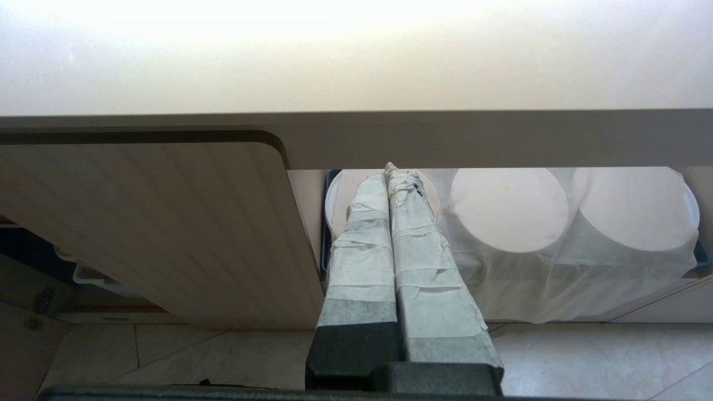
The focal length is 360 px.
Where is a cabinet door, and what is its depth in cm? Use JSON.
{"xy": [155, 223], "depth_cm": 49.6}
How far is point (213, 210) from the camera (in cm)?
46.4
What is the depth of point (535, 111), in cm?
31.6
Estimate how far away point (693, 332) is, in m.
1.06
